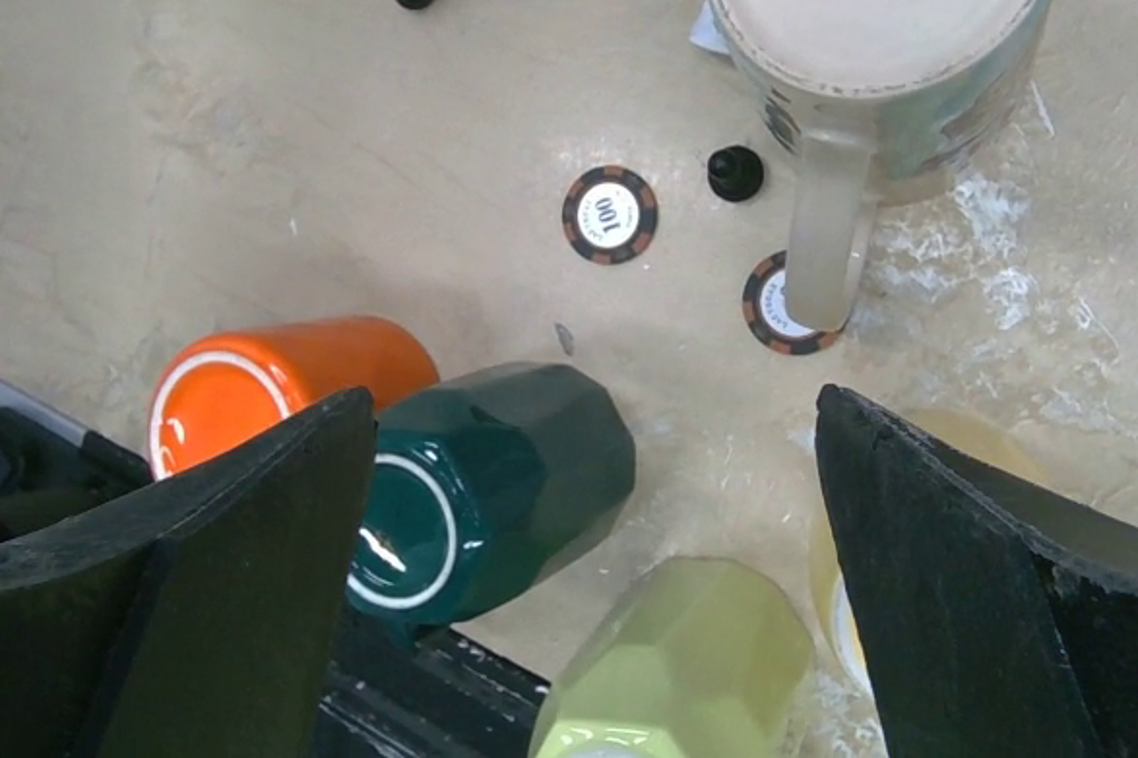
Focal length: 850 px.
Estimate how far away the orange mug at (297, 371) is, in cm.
32.9
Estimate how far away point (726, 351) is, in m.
0.328
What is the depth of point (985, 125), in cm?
22.9
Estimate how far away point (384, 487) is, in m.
0.245
